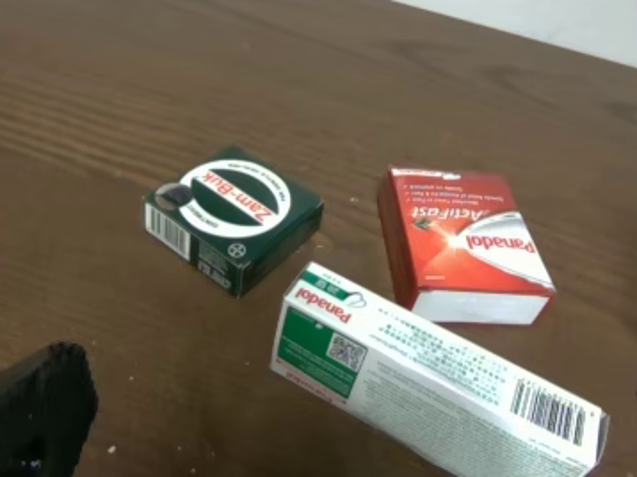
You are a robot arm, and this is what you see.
Input: how far the red box at pixel 468,271 from the green square box at pixel 232,216
Output: 117 mm
Input: How broad is the green square box at pixel 232,216?
Output: 66 mm
Input: Give me the width of the red box at pixel 468,271, please.
Output: 77 mm
